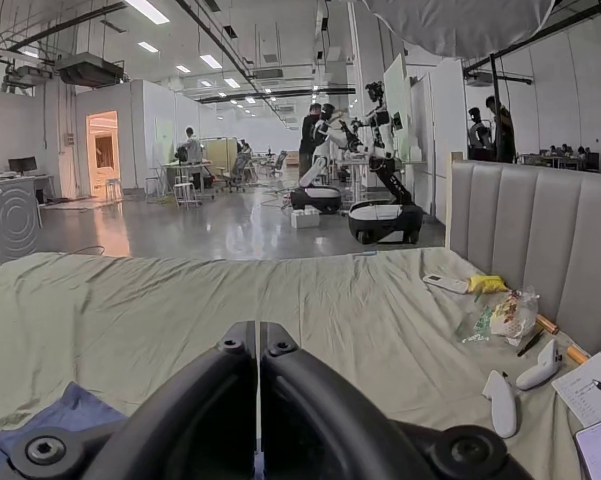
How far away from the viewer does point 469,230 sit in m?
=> 0.99 meters
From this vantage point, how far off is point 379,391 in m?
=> 0.49 meters
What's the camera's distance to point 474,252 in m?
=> 0.96 meters
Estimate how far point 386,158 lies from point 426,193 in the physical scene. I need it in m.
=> 1.38 meters
